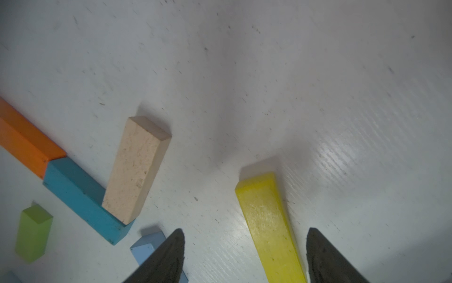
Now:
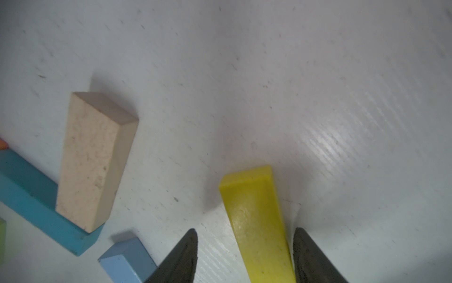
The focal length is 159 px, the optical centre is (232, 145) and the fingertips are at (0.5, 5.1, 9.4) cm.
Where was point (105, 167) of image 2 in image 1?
[146, 171]
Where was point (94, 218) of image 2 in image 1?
[131, 213]
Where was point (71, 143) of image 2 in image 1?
[122, 153]
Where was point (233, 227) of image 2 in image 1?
[247, 221]
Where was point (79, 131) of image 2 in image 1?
[130, 145]
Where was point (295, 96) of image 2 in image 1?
[288, 121]
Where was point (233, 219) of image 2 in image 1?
[246, 214]
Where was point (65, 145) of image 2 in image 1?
[118, 155]
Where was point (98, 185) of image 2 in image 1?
[138, 186]
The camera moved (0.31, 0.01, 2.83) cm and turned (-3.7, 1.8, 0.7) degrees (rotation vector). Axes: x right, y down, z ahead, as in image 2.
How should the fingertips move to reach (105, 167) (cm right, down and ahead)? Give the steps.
Match in image 1: (146, 171)
Lens distortion: small
With the camera's turn undone = (146, 171) rotated by (3.7, -1.8, -0.7) degrees = (140, 162)
Shift in x = 140 - 105 = 35 px
Pixels from centre = 140 - 232 = -92 px
Depth = (focal length · move right - pixels from centre · move ahead) / shift = (159 · 0.31 - (-92) · 2.83) / 35 = (49.29 - (-260.36)) / 35 = 309.65 / 35 = 8.8 cm
Right of the camera = (x - centre x) · depth / focal length = (105 - 232) · 8.8 / 159 = -7.0 cm
Down from the camera = (y - centre y) · depth / focal length = (167 - 145) · 8.8 / 159 = 1.2 cm
Offset = (right, down, depth) - fingertips = (-7.0, 1.2, 8.8) - (0.5, 5.1, 9.4) = (-7.5, -3.9, -0.6) cm
Between the fingers? no
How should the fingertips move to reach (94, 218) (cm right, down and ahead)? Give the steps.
Match in image 1: (131, 213)
Lens distortion: small
With the camera's turn undone = (131, 213) rotated by (3.7, -1.8, -0.7) degrees = (127, 204)
Shift in x = 127 - 94 = 33 px
Pixels from centre = 127 - 232 = -105 px
Depth = (focal length · move right - pixels from centre · move ahead) / shift = (159 · 0.31 - (-105) · 2.83) / 33 = (49.29 - (-297.15)) / 33 = 346.44 / 33 = 10.5 cm
Right of the camera ≈ -9.3 cm
Down from the camera ≈ 4.6 cm
Offset = (right, down, depth) - fingertips = (-9.3, 4.6, 10.5) - (0.5, 5.1, 9.4) = (-9.8, -0.5, 1.1) cm
Between the fingers? no
